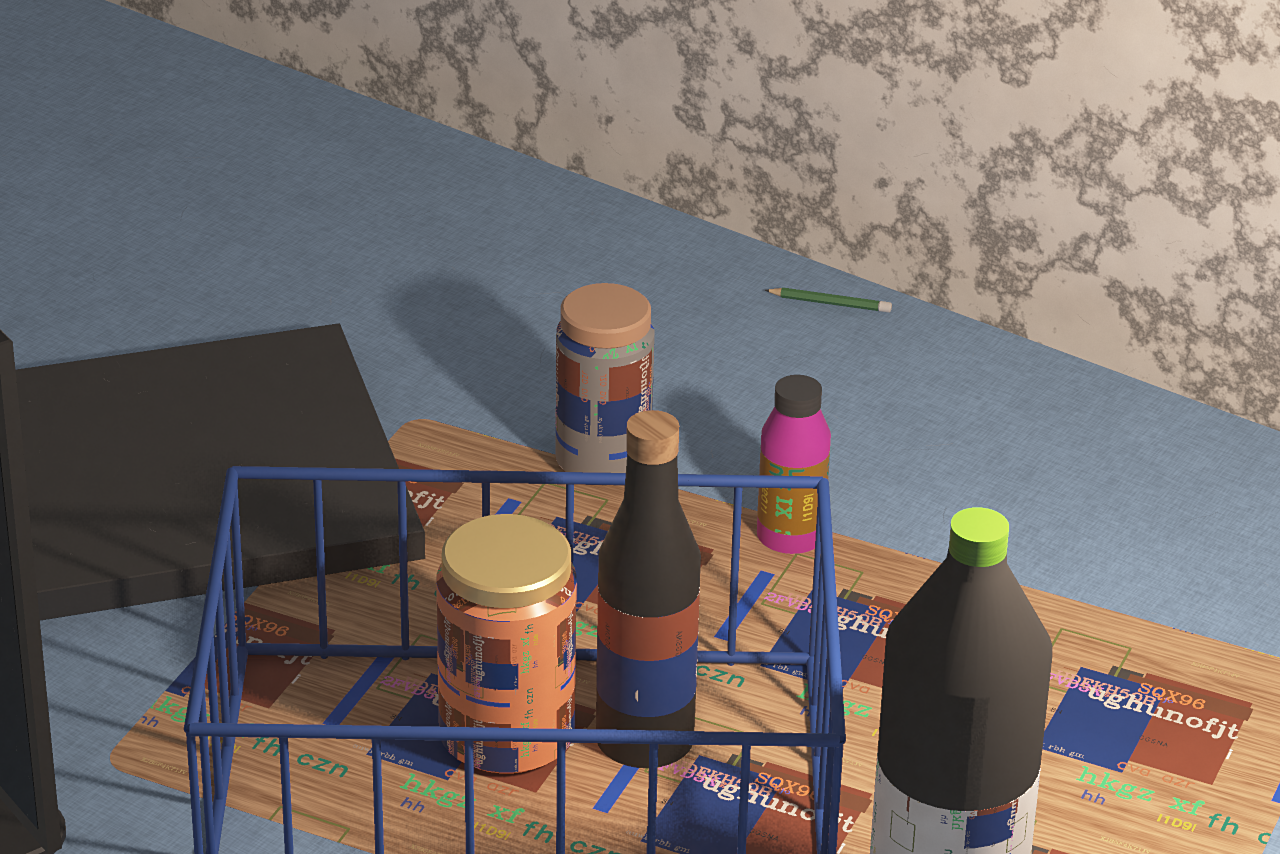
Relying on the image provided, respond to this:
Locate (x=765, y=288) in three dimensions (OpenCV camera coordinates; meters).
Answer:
(0.091, -0.100, 2.609)

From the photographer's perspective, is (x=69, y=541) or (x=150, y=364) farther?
(x=150, y=364)

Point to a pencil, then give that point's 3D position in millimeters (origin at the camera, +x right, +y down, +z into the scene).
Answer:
(832, 299), at (138, -91, 2589)

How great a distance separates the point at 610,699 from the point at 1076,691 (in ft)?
0.987

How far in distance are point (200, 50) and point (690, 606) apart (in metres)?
0.945

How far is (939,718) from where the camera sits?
6.160 feet

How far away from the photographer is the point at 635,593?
2.096m

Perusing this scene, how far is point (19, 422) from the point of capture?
1727mm

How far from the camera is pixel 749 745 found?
77.80 inches

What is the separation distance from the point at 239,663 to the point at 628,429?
330 mm

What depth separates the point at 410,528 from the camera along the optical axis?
2324 millimetres

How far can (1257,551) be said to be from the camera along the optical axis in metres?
2.361

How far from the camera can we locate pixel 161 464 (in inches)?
93.56

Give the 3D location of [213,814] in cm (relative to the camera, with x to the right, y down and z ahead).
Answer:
(-25.0, 22.7, 211.7)

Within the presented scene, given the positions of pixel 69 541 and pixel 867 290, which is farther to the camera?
pixel 867 290

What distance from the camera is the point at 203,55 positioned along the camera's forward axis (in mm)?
2874

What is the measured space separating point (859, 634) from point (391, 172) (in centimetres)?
64.4

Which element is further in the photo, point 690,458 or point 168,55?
point 168,55
